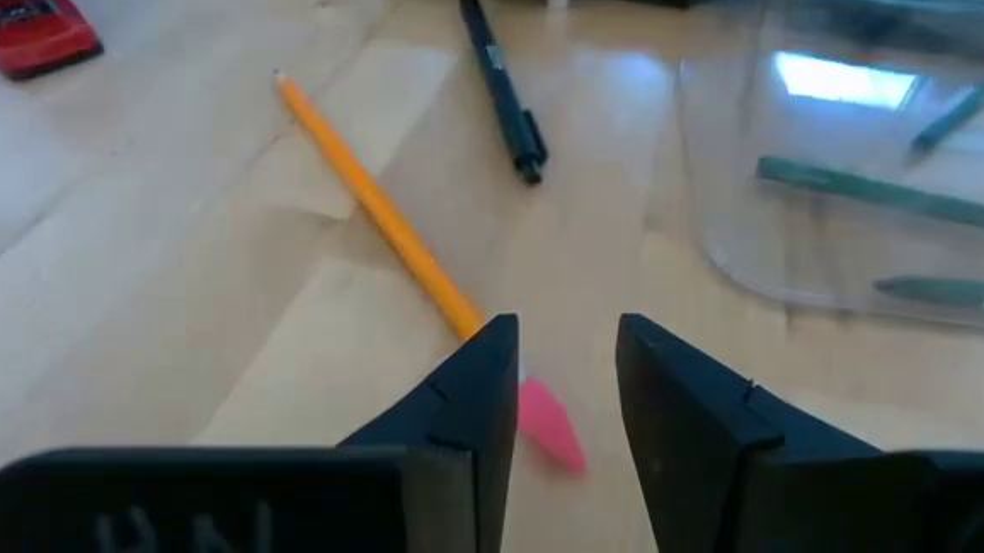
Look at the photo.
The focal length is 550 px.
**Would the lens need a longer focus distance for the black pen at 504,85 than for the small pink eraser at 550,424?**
yes

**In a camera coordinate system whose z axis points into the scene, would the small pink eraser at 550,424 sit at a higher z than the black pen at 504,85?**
no

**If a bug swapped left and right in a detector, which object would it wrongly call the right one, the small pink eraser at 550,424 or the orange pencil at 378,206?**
the orange pencil

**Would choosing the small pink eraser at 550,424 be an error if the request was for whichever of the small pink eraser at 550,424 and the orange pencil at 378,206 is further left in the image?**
yes

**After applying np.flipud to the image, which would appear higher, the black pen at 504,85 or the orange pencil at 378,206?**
the orange pencil

